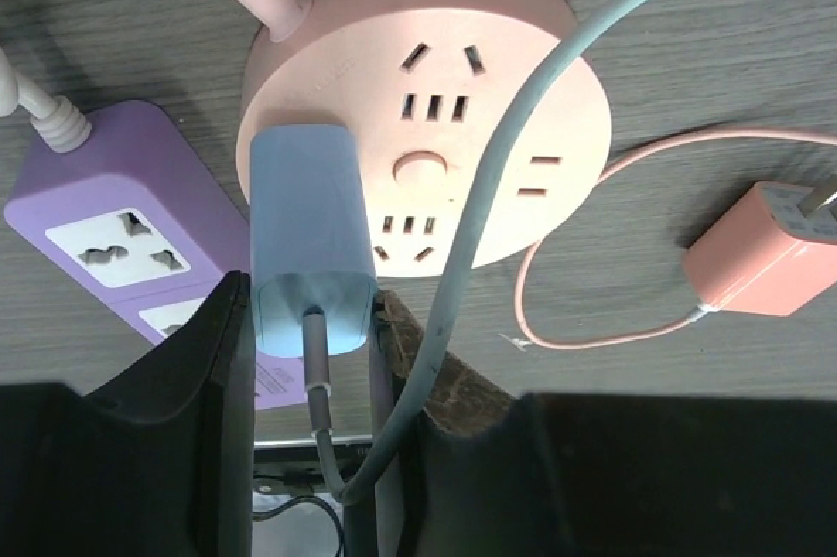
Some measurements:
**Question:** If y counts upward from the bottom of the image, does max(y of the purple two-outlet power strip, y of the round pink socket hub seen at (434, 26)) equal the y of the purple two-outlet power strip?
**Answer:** no

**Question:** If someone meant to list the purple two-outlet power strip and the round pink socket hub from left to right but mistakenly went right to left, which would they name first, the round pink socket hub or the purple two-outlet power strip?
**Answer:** the round pink socket hub

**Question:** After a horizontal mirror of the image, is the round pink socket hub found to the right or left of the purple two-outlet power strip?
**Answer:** left

